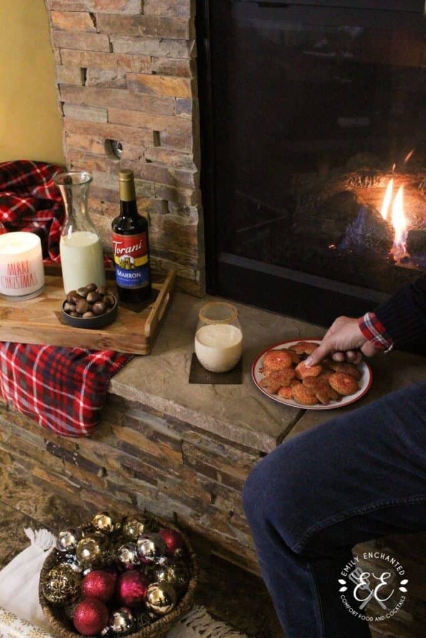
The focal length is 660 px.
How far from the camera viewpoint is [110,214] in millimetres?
1705

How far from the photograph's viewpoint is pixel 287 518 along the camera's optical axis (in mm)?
998

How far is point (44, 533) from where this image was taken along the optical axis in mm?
1537

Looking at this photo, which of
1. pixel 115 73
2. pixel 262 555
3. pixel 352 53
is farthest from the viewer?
pixel 115 73

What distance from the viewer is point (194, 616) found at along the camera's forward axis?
53.1 inches

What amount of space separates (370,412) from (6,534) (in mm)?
1011

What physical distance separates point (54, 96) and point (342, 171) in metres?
0.93

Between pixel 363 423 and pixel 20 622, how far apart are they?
80cm

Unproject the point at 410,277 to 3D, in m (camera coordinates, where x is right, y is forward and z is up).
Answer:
(0.43, 1.42, 0.09)

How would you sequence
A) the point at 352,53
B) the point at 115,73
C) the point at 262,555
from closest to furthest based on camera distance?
the point at 262,555, the point at 352,53, the point at 115,73

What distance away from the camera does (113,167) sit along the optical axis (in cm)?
162

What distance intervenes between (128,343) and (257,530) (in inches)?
20.8

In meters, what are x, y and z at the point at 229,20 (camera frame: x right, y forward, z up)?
(0.03, 1.35, 0.61)

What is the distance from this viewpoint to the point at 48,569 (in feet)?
4.42

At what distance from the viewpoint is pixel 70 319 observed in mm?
1430

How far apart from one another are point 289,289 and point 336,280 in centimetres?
11

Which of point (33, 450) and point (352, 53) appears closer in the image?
point (352, 53)

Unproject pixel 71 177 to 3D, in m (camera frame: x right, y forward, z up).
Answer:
(-0.33, 1.52, 0.33)

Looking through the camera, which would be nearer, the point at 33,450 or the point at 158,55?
the point at 158,55

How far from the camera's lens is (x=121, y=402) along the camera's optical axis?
1.43 metres

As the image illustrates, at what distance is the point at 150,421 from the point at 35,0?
3.85ft

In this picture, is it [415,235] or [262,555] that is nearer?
[262,555]

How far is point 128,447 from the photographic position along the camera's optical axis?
4.87 feet
